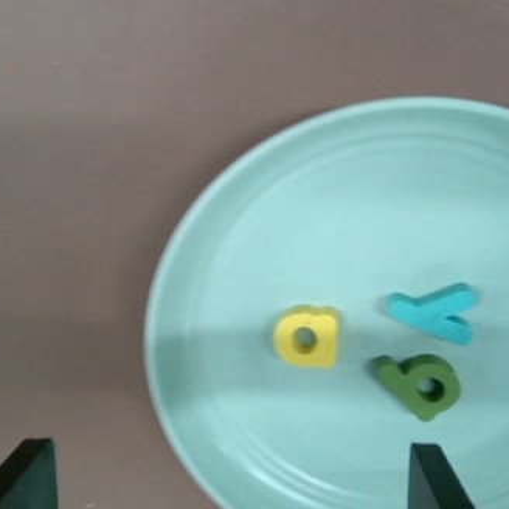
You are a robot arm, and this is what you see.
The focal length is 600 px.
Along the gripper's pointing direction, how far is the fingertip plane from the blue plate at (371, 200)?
7.0 cm.
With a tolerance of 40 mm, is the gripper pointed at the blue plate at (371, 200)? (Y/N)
N.
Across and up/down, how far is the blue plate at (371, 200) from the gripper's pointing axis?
4.7 cm to the right, 6.6 cm up.
